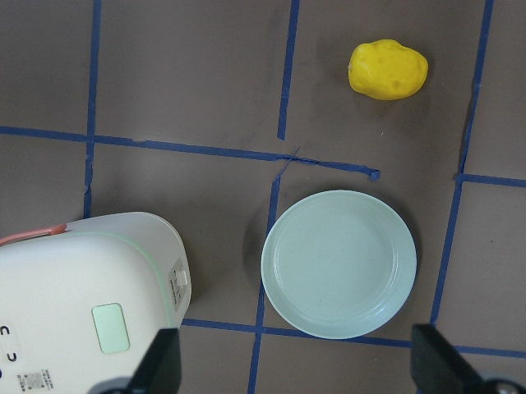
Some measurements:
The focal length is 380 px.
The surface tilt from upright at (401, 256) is 67 deg.
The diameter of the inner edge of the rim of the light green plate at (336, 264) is 19 centimeters.
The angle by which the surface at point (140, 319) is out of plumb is 67 deg.
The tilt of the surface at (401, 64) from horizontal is 7 deg.
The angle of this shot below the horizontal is 81 deg.
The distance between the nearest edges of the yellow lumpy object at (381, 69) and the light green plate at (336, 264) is 11 centimeters.
